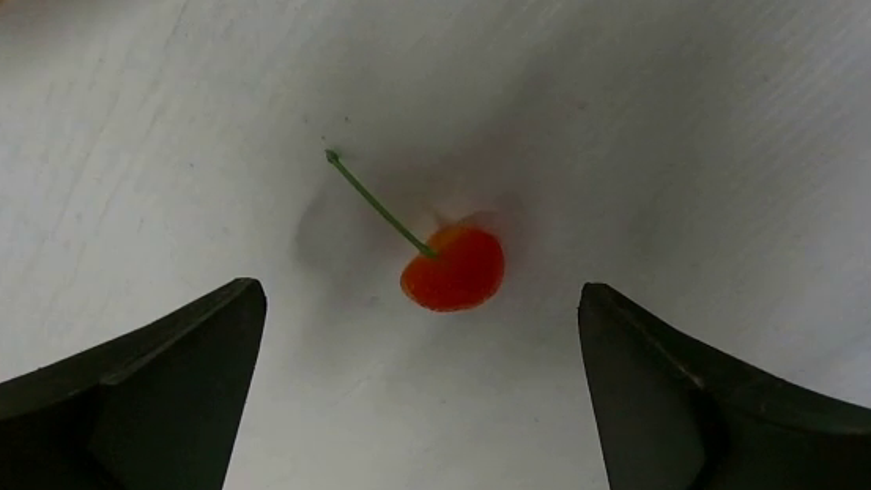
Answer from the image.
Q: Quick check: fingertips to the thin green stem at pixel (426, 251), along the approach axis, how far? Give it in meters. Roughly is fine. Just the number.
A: 0.01
